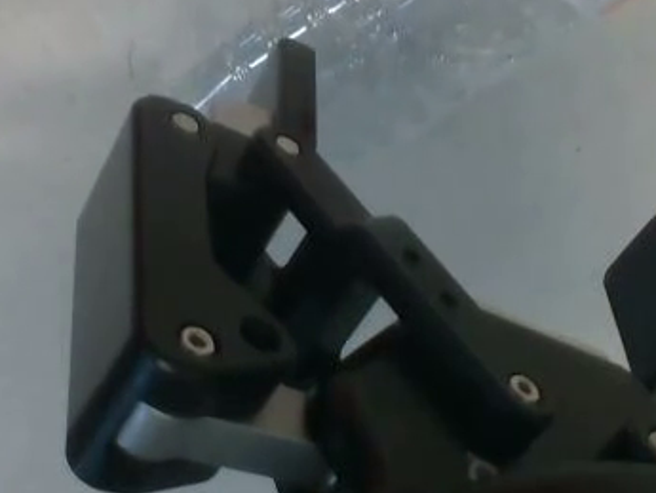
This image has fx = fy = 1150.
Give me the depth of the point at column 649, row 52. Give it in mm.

359

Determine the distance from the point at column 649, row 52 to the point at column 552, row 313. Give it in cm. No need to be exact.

13

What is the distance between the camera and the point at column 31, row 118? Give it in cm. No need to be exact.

40

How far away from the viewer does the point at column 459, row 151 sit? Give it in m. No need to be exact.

0.39

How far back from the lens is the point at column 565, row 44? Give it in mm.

358

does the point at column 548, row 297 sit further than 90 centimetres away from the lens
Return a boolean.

false

